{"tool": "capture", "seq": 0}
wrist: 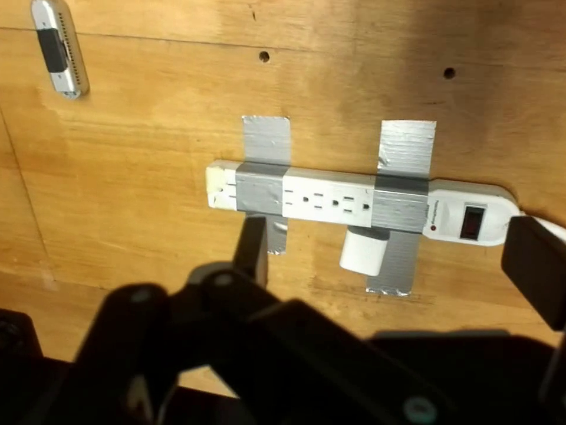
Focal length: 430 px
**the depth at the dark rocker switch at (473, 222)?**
Estimated at 14.3 inches.

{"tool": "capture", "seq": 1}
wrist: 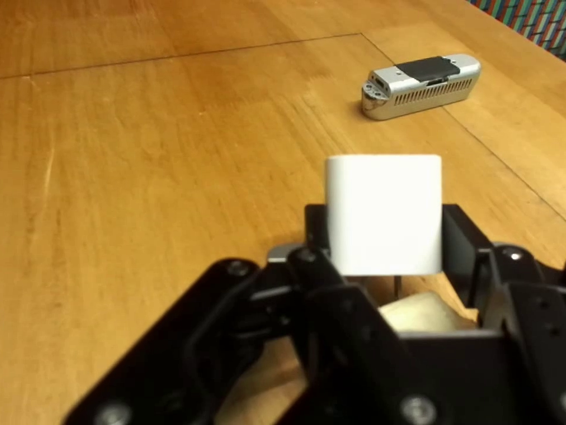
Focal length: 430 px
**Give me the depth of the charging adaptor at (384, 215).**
Estimated at 5.8 inches.

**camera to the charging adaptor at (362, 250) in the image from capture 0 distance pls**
Somewhere near 16.3 inches.

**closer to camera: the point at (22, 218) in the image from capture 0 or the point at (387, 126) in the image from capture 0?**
Should be the point at (387, 126) in the image from capture 0.

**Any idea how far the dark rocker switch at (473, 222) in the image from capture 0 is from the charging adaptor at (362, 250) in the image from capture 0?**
It's about 4.2 inches.

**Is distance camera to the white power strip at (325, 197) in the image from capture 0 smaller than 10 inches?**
No.

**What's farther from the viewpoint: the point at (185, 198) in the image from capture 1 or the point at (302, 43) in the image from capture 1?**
Farther: the point at (302, 43) in the image from capture 1

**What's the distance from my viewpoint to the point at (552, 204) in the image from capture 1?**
Close to 8.7 inches.

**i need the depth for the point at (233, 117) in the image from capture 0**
I'd say 16.6 inches.

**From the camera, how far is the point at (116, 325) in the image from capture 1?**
It's roughly 6.6 inches from the lens.

